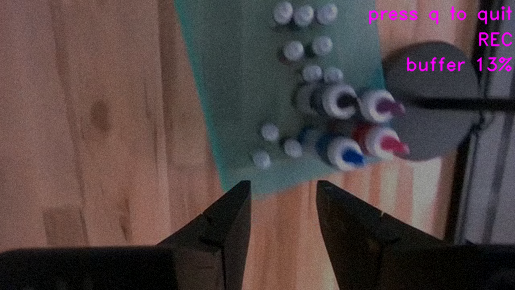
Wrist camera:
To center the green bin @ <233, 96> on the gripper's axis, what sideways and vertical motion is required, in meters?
Left: 0.043 m; up: 0.004 m
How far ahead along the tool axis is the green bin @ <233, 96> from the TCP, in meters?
~0.203 m
